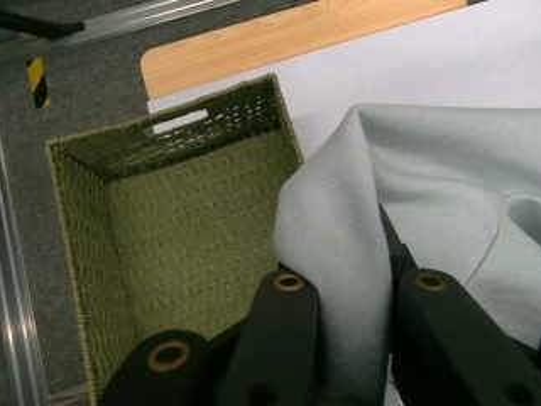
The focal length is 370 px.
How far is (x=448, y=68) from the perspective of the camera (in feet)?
1.697

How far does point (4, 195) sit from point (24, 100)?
33.6 cm

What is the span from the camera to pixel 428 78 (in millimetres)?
517

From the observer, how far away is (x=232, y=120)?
0.472 m

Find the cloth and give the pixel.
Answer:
(450,210)

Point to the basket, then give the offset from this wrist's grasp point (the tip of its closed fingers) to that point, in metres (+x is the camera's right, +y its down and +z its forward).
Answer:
(178, 220), offset (-0.139, 0.016, 0.383)

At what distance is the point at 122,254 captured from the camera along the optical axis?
1.612ft

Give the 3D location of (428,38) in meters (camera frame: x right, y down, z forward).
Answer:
(0.237, -0.247, 0.530)

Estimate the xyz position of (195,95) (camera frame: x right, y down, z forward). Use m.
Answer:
(-0.108, -0.156, 0.543)

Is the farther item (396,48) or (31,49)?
(31,49)

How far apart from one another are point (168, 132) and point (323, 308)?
1.381 feet

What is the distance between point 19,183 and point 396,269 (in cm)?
145.6

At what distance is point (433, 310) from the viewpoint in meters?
0.063

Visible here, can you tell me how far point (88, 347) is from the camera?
360mm

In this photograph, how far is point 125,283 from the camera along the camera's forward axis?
483mm

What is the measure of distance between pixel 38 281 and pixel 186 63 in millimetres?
973

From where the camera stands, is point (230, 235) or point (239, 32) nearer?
point (230, 235)

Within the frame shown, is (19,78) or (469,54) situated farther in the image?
(19,78)

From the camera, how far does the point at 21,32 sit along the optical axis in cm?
137.0
